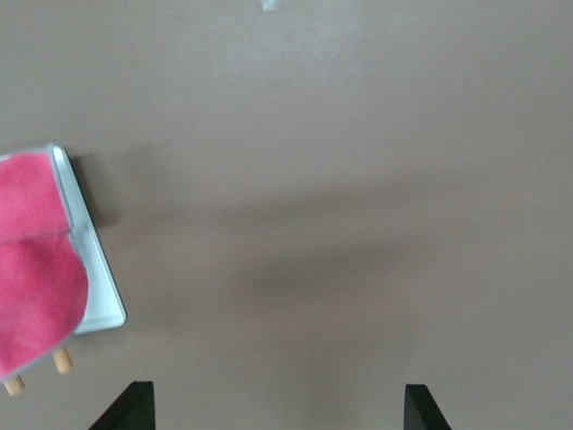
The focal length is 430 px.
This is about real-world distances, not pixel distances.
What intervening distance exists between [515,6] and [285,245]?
377 millimetres

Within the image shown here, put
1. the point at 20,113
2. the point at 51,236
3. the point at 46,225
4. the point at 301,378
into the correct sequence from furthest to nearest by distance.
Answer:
the point at 301,378 → the point at 20,113 → the point at 51,236 → the point at 46,225

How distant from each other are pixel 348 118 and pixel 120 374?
1.545 feet

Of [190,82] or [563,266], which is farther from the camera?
[563,266]

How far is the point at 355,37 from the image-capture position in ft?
1.554

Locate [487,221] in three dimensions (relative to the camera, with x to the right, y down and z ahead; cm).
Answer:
(25.3, 0.8, 51.9)

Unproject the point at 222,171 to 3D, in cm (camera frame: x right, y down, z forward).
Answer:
(-7.7, -5.3, 52.1)

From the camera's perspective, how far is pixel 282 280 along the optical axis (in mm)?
554

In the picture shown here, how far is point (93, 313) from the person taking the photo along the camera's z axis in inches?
22.69

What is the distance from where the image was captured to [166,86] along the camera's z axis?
0.499m

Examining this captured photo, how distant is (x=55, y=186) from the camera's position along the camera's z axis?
43.9cm

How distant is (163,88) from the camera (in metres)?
0.499

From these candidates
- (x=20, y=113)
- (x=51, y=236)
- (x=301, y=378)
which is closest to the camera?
(x=51, y=236)

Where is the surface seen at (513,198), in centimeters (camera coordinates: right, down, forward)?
(28.1, -2.0, 51.0)

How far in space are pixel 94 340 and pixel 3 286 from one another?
190 millimetres

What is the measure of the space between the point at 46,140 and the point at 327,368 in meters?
0.463

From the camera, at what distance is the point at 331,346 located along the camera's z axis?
22.66 inches

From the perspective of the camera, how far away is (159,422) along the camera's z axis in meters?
0.623

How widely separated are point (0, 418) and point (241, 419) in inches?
14.05

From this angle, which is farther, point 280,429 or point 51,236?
point 280,429

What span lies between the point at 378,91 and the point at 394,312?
0.284m

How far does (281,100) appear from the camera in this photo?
0.495 metres

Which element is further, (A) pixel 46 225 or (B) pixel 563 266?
(B) pixel 563 266
